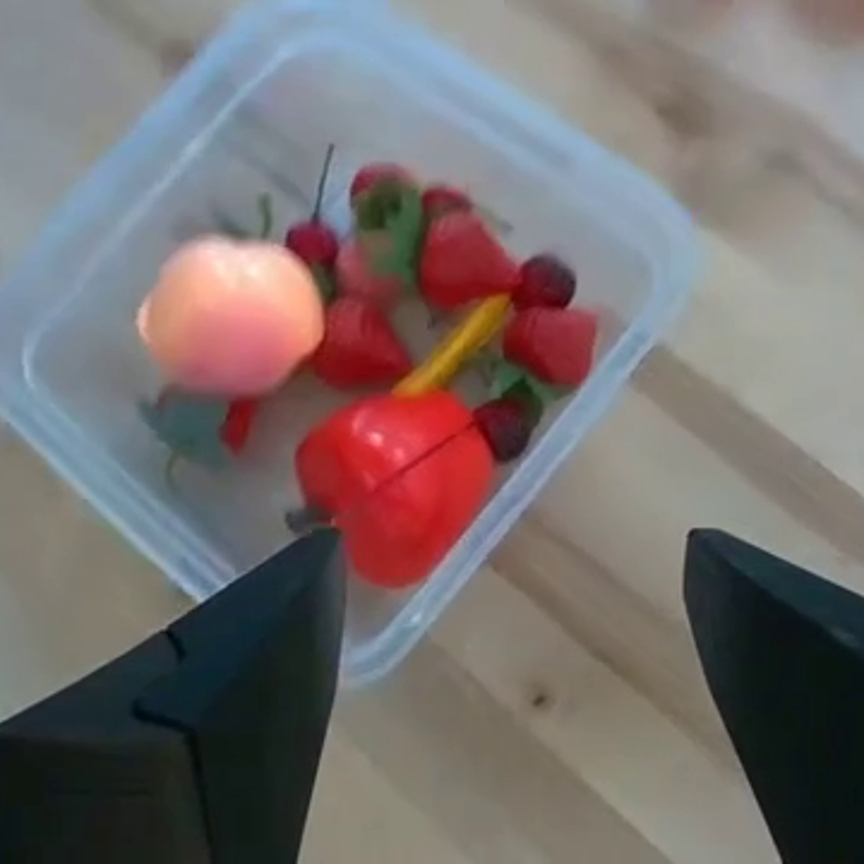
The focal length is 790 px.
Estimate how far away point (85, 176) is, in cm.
32.3
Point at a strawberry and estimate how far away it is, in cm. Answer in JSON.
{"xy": [548, 334], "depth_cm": 25.6}
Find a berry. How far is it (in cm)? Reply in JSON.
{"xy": [469, 272], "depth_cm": 25.9}
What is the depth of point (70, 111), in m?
0.331
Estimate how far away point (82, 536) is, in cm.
29.0
